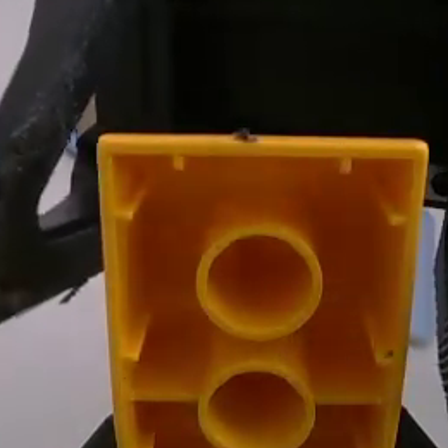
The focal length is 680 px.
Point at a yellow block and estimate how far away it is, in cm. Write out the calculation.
Pixel: (261, 207)
Edge pixels: (111, 373), (404, 373)
Size in the image = 404 − 111 = 293 px
Real size ≈ 3.3 cm
Depth = focal length × real size / size in the image = 680 × 3.3 / 293 = 7.7 cm
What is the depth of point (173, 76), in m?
0.133
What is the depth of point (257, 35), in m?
0.129
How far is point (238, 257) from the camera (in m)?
0.078
